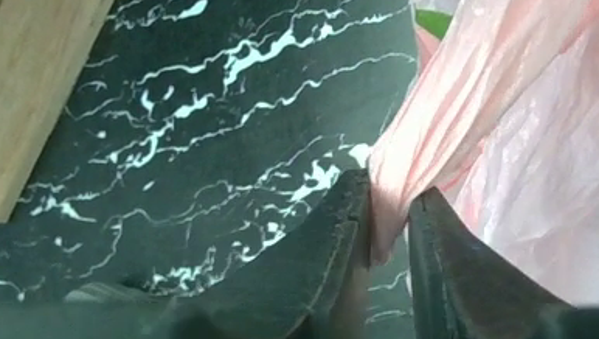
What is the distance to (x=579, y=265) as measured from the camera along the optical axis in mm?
197

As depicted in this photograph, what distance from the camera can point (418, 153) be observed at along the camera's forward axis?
0.416 ft

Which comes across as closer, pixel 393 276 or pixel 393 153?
pixel 393 153

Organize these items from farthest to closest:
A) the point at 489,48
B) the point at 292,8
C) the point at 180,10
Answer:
the point at 180,10, the point at 292,8, the point at 489,48

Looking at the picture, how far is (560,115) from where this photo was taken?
17.2 cm

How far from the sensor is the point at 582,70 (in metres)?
0.16

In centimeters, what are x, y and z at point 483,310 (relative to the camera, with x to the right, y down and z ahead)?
(2.1, 1.6, 7.6)

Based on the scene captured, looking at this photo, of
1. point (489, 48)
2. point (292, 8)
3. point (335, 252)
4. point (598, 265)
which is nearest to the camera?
point (335, 252)

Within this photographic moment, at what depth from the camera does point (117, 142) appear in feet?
1.74

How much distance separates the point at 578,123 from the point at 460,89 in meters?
0.06

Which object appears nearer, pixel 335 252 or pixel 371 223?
pixel 335 252

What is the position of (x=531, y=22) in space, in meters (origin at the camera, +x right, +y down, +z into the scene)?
(0.045, -0.028, 0.123)

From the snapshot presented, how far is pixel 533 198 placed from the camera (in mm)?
185

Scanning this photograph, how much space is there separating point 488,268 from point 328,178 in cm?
35.7

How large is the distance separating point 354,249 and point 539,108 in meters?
0.09

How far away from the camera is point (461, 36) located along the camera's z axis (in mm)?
126

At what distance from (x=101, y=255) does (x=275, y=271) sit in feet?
1.53

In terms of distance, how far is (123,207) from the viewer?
0.53 metres

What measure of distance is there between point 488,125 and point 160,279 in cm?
41.7

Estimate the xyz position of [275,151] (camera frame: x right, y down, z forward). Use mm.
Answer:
(-14, -13, 467)

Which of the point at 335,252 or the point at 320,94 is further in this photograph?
the point at 320,94

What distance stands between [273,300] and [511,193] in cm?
12.4

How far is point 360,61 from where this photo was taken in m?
0.44
